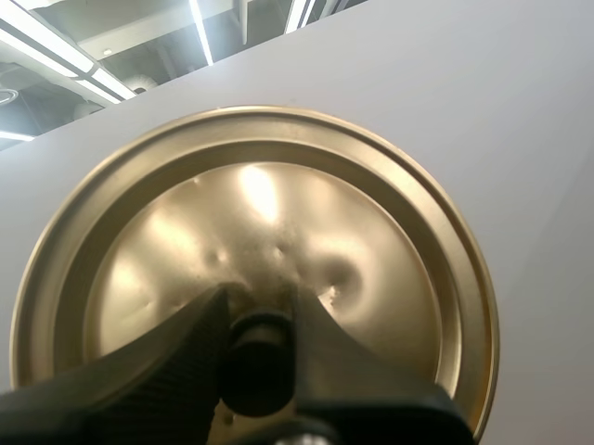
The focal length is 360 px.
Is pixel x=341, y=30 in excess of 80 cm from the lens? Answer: Nope
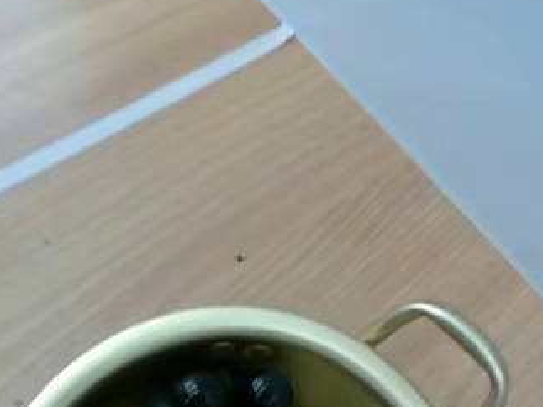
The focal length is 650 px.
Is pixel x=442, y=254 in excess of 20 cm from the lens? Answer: Yep
